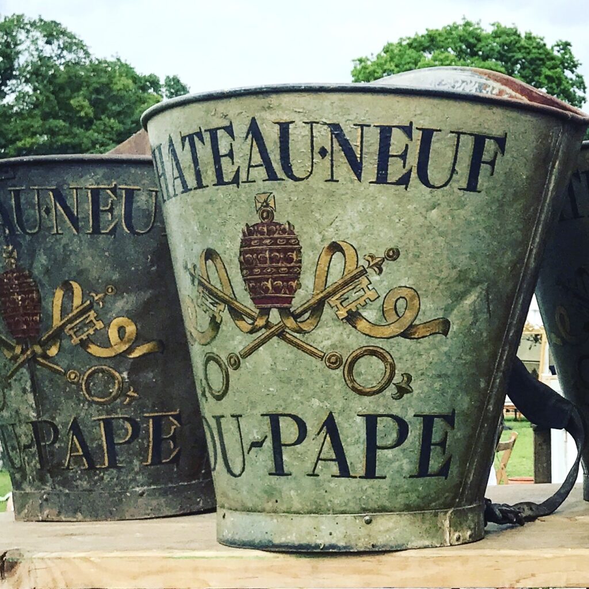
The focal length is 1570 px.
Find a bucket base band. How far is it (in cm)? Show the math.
Position in the image: (351, 529)
Opposite edges: (217, 531), (483, 529)
Size in the image = √((483 - 217)² + (531 - 529)²) = 266 px
Physical size ≈ 31.9 cm
Distance from the camera = focal length × physical size / size in the image = 1570 × 31.9 / 266 = 188.3 cm
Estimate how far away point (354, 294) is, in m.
1.835
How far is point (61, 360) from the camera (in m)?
2.161
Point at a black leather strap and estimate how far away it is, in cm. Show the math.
Position in the image: (544, 417)
Opposite edges: (531, 520), (546, 385)
Size in the image = √((546 - 531)² + (520 - 385)²) = 136 px
Physical size ≈ 18.6 cm
Distance from the camera = focal length × physical size / size in the image = 1570 × 18.6 / 136 = 214.7 cm
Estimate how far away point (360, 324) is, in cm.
184.1
